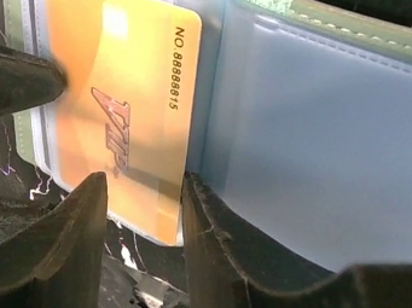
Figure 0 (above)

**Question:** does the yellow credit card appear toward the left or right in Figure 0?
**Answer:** Left.

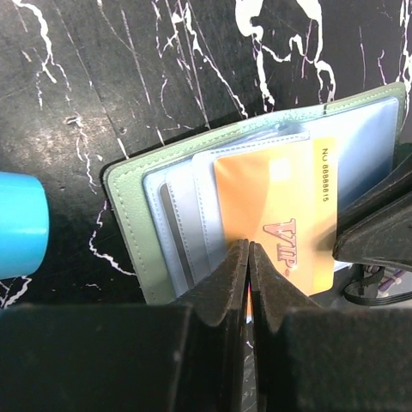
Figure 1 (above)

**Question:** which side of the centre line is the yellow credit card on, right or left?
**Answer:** Right.

